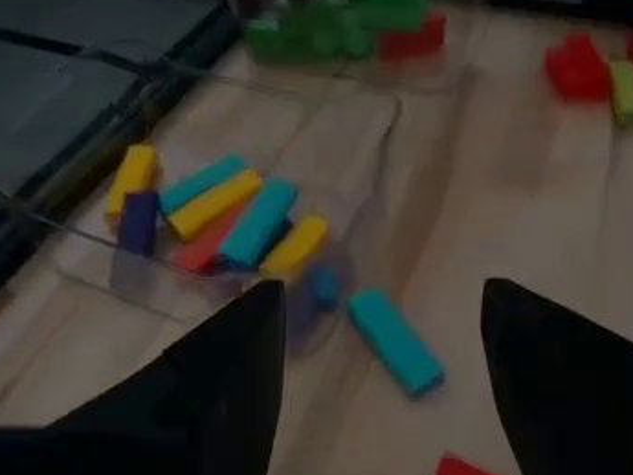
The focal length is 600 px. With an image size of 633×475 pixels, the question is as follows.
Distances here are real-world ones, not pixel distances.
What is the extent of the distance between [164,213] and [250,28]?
0.250m

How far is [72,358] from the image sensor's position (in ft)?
1.299

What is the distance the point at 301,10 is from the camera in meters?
0.576

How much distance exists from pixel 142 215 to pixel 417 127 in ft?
0.796

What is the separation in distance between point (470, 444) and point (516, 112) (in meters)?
0.304

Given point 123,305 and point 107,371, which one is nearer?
point 107,371

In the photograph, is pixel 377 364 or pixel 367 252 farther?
pixel 367 252

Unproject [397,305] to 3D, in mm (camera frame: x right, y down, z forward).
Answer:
(54, 45, 399)

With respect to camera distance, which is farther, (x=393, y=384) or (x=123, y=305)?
(x=123, y=305)

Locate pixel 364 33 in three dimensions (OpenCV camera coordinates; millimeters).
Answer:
(47, -200, 571)

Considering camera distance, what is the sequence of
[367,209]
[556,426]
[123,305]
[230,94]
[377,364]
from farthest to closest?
[230,94] > [367,209] > [123,305] > [377,364] > [556,426]

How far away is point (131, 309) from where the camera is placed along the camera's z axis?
16.45 inches

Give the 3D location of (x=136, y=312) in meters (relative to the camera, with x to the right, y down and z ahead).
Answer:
(-0.123, 0.051, 0.415)

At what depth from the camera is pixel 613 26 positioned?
589 mm

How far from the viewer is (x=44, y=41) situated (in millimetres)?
2408

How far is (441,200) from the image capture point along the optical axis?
45.4cm

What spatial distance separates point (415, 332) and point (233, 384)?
0.323m

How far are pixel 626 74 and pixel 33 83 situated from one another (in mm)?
2185

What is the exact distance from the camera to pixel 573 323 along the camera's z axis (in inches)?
3.38

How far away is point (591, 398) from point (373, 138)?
0.453 m

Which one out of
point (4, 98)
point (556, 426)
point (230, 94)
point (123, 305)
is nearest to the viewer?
point (556, 426)

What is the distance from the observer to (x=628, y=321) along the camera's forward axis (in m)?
0.372

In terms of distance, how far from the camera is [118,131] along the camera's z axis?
0.521m
